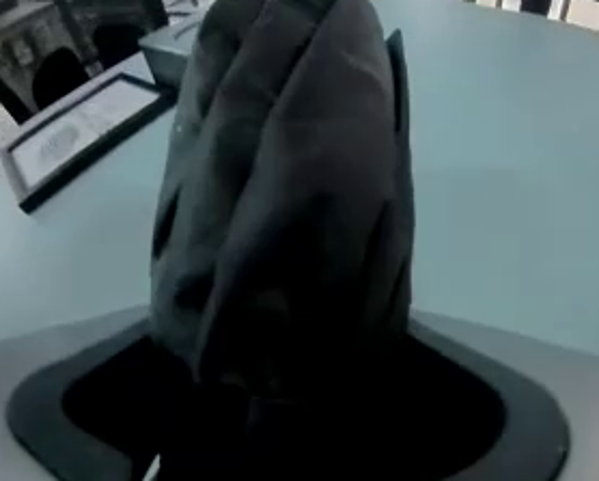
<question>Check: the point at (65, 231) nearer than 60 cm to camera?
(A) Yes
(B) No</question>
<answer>A</answer>
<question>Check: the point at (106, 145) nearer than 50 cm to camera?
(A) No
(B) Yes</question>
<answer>B</answer>
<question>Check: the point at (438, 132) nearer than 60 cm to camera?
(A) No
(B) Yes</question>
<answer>B</answer>
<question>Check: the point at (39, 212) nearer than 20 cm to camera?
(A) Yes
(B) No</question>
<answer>B</answer>
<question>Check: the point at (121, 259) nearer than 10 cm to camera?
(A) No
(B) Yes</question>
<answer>A</answer>
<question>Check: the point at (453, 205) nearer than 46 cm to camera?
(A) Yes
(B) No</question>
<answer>A</answer>
